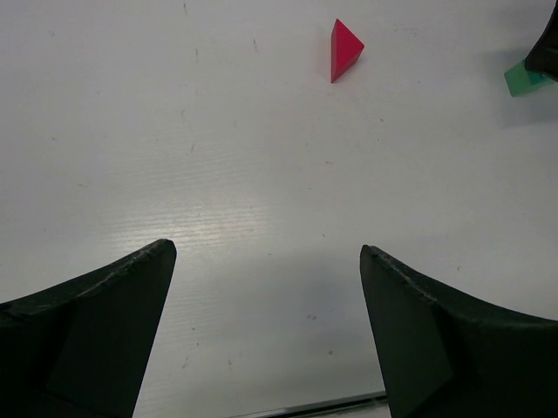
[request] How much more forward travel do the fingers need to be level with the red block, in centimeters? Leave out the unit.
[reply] 27.1
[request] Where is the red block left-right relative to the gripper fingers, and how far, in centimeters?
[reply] 7.4 to the right
